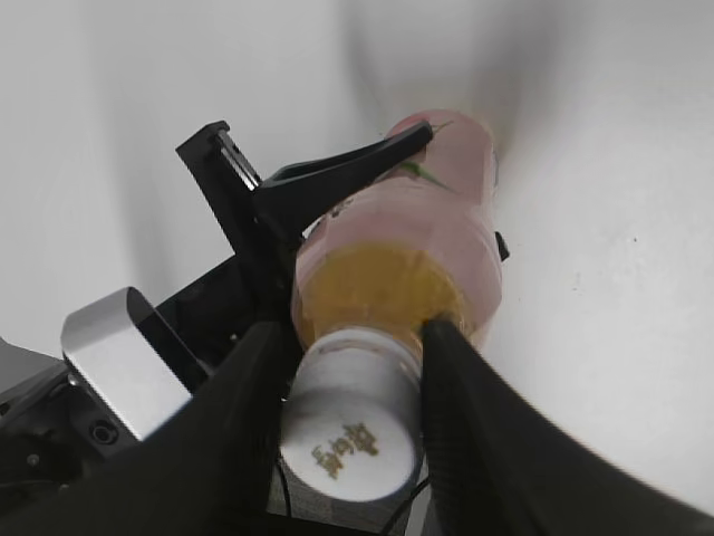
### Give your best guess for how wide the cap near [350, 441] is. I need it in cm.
2.7 cm

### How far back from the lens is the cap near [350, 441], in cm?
10.6 cm

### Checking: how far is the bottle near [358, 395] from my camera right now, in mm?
103 mm

